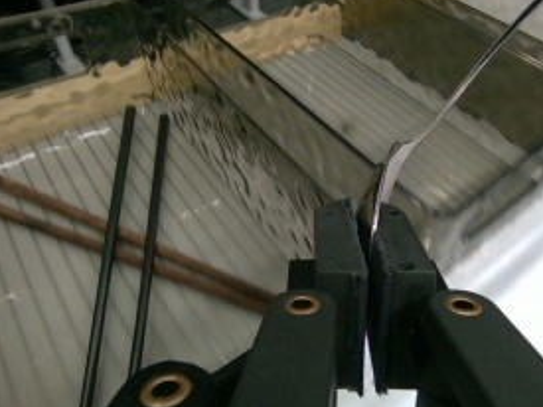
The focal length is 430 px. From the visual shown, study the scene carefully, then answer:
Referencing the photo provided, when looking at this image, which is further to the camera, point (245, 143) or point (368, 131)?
point (368, 131)

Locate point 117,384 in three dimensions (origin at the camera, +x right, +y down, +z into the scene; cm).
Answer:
(-6.9, 8.2, 20.1)

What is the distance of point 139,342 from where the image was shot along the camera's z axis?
0.688 ft

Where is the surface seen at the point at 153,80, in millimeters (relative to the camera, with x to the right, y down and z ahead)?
(-85, -90, 325)

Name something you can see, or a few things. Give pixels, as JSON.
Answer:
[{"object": "slim metal utensil", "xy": [453, 99]}]

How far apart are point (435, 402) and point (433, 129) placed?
283 mm

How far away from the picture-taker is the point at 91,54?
306 millimetres

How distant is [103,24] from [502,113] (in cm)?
28.4

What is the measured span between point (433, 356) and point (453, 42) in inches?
11.87

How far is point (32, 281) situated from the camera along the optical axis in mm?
236

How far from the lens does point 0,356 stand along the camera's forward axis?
212 millimetres

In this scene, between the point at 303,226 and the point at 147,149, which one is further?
the point at 147,149

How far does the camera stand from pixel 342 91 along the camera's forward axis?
0.35 metres

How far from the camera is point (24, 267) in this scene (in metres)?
0.24

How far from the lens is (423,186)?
28.3cm

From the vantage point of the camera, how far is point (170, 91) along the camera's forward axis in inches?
11.83

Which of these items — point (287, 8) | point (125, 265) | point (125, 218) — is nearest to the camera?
point (125, 265)

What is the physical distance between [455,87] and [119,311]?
10.95 inches
